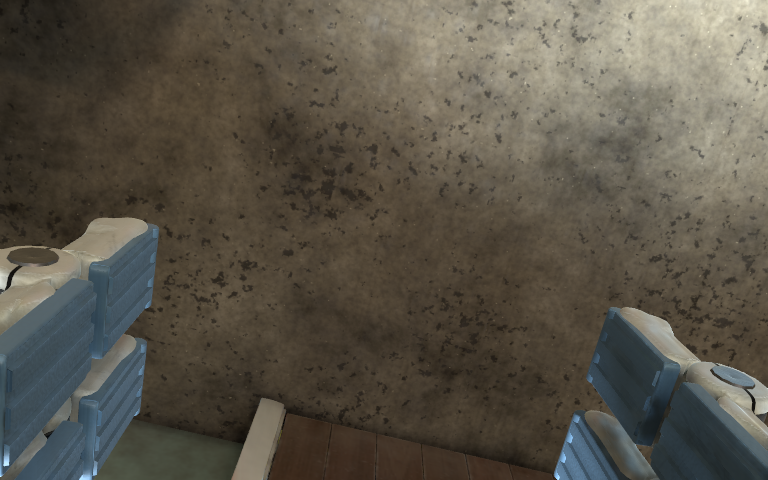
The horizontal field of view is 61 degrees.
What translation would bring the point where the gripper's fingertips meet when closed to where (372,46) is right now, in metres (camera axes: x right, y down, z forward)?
(-0.018, -0.378, 1.018)

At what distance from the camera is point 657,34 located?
3.786 ft

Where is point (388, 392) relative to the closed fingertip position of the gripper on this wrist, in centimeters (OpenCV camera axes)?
(1.2, 28.9, 120.9)

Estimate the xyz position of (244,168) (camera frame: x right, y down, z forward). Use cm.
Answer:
(-26.4, -13.5, 122.6)

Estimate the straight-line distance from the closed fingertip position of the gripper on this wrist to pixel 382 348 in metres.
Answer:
1.197

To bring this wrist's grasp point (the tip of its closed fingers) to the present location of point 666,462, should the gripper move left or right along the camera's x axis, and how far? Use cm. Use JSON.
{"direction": "right", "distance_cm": 5.4}

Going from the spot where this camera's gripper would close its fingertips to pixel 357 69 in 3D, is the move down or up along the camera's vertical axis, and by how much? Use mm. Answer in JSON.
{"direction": "up", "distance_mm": 340}

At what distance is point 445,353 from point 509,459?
289 mm

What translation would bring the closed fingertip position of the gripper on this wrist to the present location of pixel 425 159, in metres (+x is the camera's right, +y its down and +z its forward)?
(0.081, -0.182, 1.073)

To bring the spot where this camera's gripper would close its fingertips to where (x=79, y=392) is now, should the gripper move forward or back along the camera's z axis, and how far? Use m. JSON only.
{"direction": "back", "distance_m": 0.021}

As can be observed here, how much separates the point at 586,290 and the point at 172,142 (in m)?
0.852

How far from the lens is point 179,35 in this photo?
45.69 inches

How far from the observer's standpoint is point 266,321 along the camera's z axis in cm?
131.3

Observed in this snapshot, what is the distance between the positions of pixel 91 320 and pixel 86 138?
1.222 metres

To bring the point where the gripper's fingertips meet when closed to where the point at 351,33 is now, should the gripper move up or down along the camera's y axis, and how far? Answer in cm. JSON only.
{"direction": "up", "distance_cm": 40.0}

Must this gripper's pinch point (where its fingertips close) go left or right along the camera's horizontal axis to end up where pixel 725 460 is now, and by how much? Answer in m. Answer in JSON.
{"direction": "right", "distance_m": 0.057}

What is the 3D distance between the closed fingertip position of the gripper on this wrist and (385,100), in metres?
1.082

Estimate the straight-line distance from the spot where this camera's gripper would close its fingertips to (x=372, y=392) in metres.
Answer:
1.244

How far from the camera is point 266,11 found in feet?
3.767

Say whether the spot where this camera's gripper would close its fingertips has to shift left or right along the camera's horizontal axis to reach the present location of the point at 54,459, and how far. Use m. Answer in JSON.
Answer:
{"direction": "left", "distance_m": 0.052}
